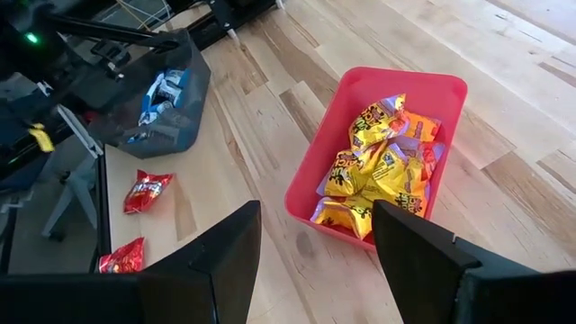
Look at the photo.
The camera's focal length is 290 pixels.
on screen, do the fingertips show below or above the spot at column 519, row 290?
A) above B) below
A
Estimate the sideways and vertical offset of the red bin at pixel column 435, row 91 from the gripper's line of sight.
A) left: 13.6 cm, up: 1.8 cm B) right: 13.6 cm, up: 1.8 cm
B
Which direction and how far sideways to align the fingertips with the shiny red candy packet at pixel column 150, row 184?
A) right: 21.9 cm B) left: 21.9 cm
B
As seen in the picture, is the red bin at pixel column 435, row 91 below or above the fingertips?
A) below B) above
B
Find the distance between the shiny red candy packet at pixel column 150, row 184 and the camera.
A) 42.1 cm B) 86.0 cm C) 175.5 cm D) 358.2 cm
A
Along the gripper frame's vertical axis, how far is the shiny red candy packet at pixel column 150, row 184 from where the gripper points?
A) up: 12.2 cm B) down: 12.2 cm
B
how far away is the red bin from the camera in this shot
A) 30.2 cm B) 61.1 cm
A
